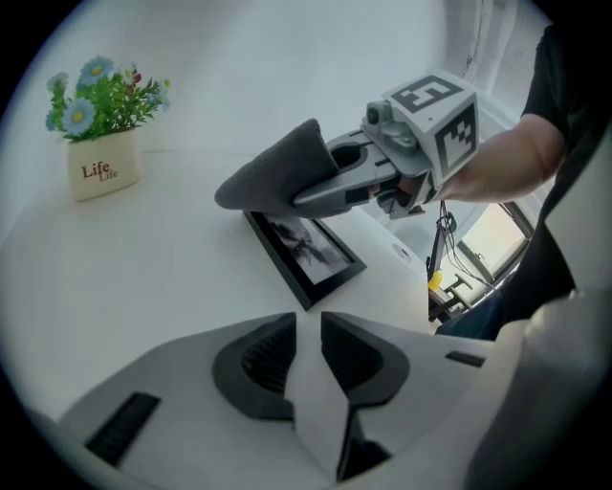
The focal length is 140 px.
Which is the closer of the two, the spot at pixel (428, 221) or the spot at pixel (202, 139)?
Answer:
Should be the spot at pixel (202, 139).
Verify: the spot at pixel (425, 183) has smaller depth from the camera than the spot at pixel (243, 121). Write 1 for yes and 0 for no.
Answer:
1
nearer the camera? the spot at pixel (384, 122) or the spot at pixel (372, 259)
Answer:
The spot at pixel (384, 122) sits closer.
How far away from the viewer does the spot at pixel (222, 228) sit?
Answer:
Its depth is about 14.7 cm.
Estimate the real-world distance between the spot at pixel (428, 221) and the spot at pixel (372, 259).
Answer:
Roughly 164.3 cm in a straight line.
